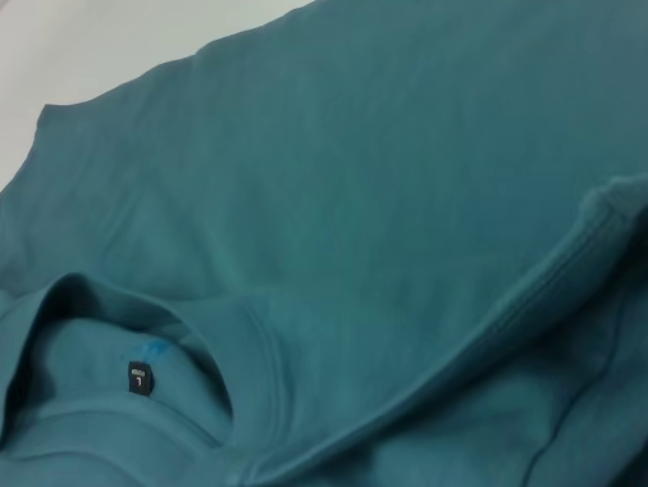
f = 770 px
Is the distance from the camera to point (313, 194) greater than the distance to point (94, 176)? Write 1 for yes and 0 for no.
0

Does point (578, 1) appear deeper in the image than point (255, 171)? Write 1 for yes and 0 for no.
0

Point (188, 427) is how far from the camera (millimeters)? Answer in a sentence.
Looking through the camera, point (188, 427) is about 333mm away.

